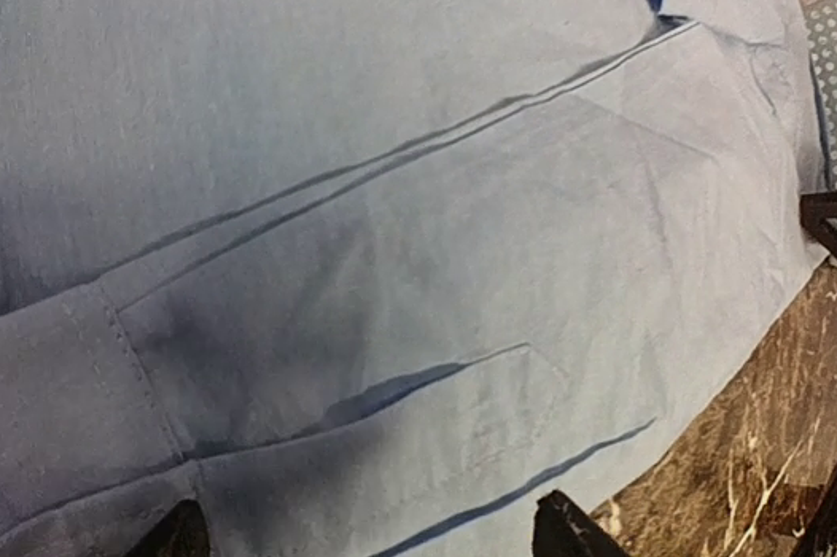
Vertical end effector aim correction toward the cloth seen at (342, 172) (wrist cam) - up
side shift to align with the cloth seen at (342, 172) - 0.7 centimetres left
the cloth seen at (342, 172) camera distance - 12.8 centimetres
